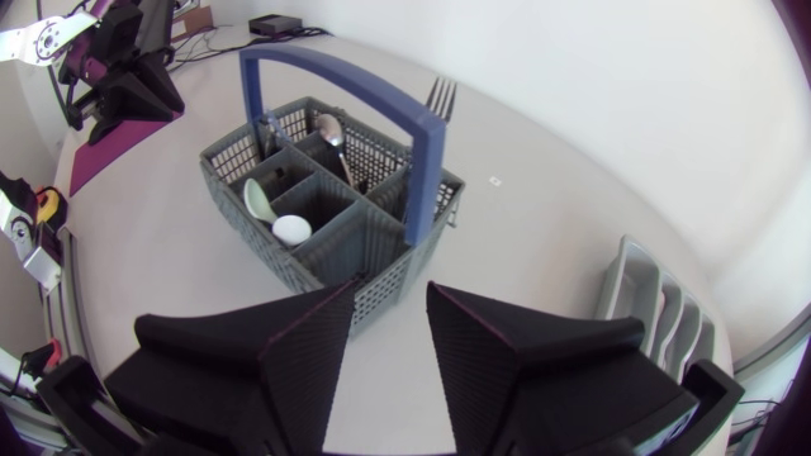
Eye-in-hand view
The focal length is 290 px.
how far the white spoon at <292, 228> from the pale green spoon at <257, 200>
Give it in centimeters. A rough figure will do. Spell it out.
four centimetres
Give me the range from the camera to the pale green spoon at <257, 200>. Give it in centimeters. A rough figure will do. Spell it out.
twenty centimetres
